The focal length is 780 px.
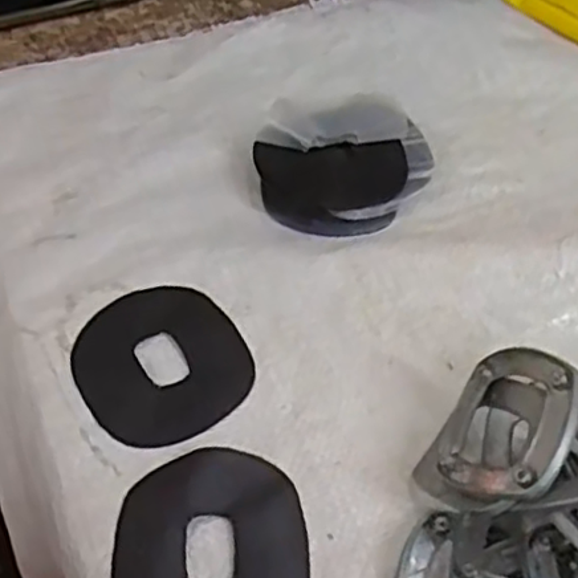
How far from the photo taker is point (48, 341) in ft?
1.223

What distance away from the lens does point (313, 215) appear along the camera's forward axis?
1.381 ft

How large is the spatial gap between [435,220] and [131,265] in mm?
165

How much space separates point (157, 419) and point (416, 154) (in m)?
0.208

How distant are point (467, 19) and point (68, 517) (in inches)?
16.50

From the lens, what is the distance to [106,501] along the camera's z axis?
0.327 meters

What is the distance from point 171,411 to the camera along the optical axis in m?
0.352

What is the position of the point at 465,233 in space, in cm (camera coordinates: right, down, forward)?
(9.5, -3.0, 41.9)

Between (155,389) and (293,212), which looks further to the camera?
(293,212)

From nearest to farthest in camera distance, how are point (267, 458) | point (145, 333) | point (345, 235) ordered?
point (267, 458), point (145, 333), point (345, 235)

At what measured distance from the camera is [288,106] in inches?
17.39

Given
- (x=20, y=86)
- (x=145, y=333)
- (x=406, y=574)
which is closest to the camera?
(x=406, y=574)

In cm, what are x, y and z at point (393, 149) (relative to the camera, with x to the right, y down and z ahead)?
(5.9, -7.9, 43.9)

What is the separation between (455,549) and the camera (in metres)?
0.311

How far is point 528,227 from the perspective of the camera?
0.425 metres

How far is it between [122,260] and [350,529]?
17.7 cm

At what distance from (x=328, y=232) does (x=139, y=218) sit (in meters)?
0.103

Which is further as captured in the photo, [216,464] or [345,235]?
[345,235]

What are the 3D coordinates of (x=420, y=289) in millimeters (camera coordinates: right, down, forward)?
(66, 0, 395)

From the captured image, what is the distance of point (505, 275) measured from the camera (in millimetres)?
399

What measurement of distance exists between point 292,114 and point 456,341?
16.0cm

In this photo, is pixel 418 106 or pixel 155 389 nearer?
pixel 155 389

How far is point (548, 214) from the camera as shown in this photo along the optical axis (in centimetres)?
43.1
